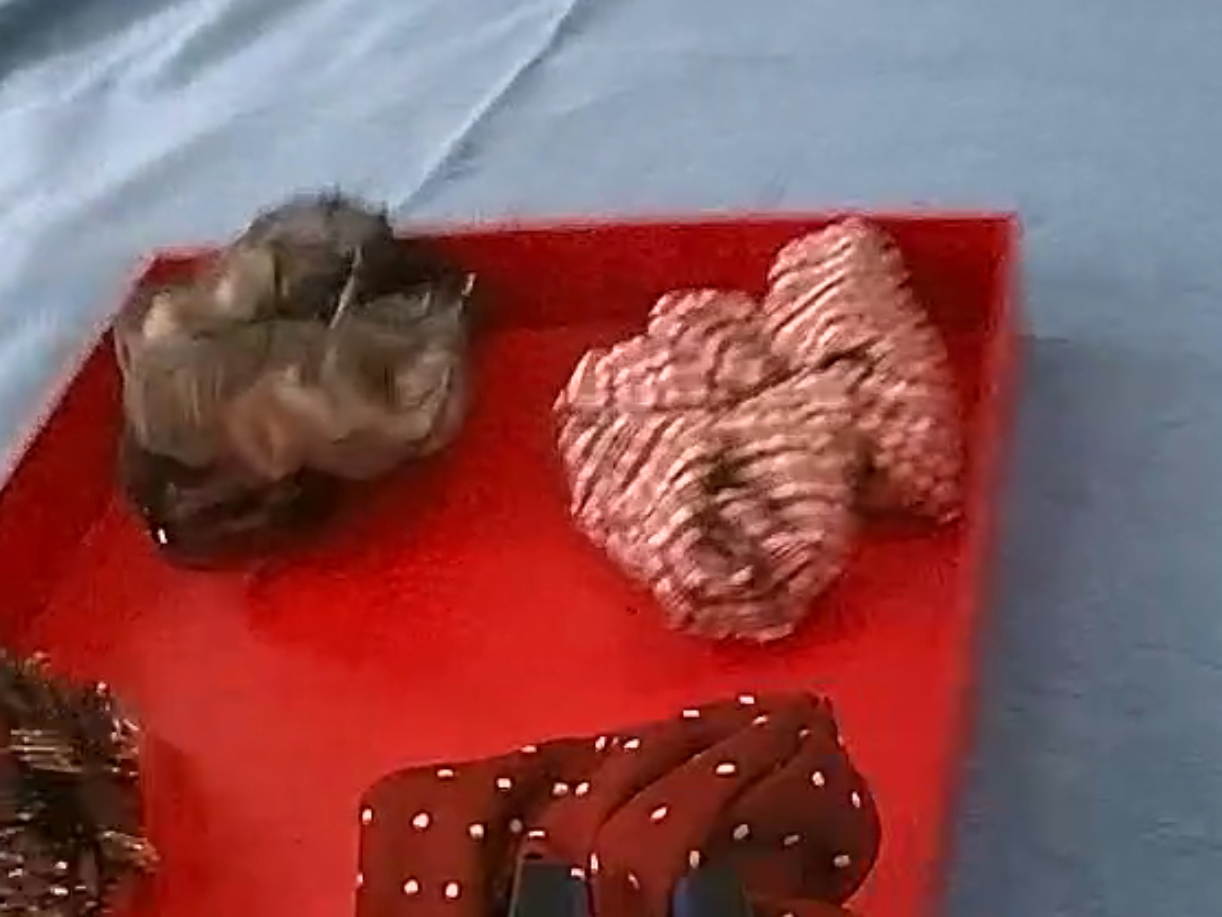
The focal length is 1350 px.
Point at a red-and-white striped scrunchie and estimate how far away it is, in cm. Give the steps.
Pixel: (765, 451)
Edges: (603, 556), (931, 319)
Size in pixels = √((931 - 603)² + (556 - 319)²) = 405 px
Actual size ≈ 8.4 cm
Depth = focal length · actual size / size in pixels = 1350 · 8.4 / 405 = 28.0 cm
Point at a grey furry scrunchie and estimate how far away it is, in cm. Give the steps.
Pixel: (293, 374)
Edges: (120, 455), (465, 276)
Size in pixels = √((465 - 120)² + (455 - 276)²) = 389 px
Actual size ≈ 9.0 cm
Depth = focal length · actual size / size in pixels = 1350 · 9.0 / 389 = 31.2 cm
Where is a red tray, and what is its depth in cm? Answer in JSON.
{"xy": [392, 704], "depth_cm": 28.4}
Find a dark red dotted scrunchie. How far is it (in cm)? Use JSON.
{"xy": [634, 836], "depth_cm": 13.7}
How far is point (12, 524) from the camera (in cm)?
31.9
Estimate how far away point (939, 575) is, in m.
0.264
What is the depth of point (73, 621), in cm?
32.7
